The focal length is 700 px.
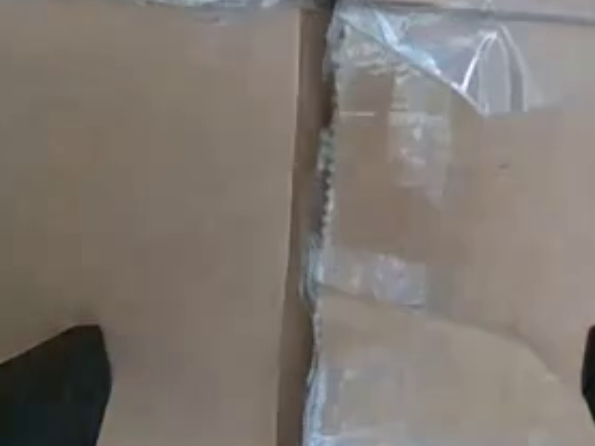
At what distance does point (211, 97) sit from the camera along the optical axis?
0.107 metres

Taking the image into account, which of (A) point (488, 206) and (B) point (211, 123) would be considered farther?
(A) point (488, 206)

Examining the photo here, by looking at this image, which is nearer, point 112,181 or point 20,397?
point 20,397

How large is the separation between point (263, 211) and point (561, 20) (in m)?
0.065

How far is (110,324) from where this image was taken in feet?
0.361

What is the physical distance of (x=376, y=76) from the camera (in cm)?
11.7

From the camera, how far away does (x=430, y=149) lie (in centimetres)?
12.4

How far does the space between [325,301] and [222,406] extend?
26 mm

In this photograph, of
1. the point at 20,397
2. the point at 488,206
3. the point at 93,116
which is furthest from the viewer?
the point at 488,206

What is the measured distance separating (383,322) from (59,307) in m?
0.058

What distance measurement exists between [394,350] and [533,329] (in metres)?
0.031

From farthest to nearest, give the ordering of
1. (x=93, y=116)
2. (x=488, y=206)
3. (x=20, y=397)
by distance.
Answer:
(x=488, y=206)
(x=93, y=116)
(x=20, y=397)

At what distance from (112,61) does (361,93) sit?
41mm

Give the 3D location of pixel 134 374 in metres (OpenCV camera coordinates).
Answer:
(-0.027, 0.025, 0.114)

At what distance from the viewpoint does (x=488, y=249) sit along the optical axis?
0.437 feet

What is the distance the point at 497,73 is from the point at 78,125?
0.073 meters

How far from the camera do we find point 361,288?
0.126 metres

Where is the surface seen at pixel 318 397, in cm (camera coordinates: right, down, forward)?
(0.4, 3.2, 12.8)

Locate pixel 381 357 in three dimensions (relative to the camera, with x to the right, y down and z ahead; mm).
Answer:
(16, 25, 131)

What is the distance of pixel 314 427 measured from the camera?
129 millimetres

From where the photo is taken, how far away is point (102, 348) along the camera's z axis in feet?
0.338

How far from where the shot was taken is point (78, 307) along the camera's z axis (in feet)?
0.353

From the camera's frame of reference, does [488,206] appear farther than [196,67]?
Yes
